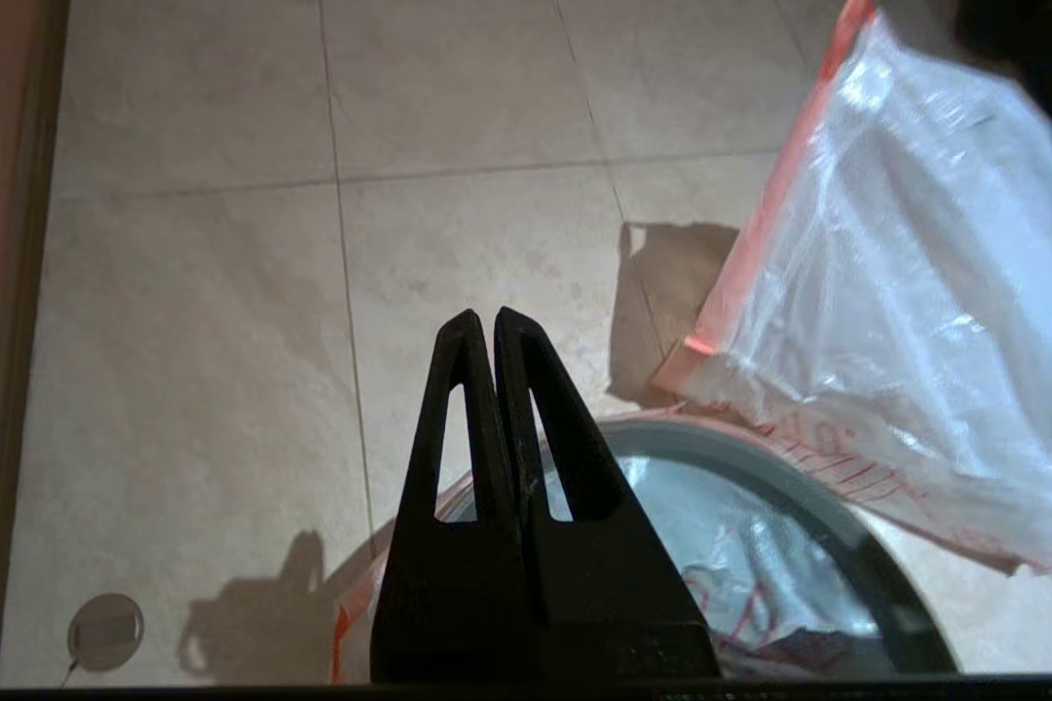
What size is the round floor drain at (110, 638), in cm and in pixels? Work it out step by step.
True size ≈ 5.9 cm
Opposite edges: (81, 608), (129, 657)
Size in pixels = √((129 − 81)² + (657 − 608)²) = 69 px
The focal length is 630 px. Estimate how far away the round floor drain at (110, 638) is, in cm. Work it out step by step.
Distance from the camera = focal length × true size / size in pixels = 630 × 5.9 / 69 = 53.9 cm
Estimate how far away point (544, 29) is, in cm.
84.9
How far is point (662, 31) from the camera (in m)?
0.861
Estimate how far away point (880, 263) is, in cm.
41.8
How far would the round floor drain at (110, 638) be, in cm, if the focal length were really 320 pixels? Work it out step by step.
Distance from the camera = focal length × true size / size in pixels = 320 × 5.9 / 69 = 27.4 cm
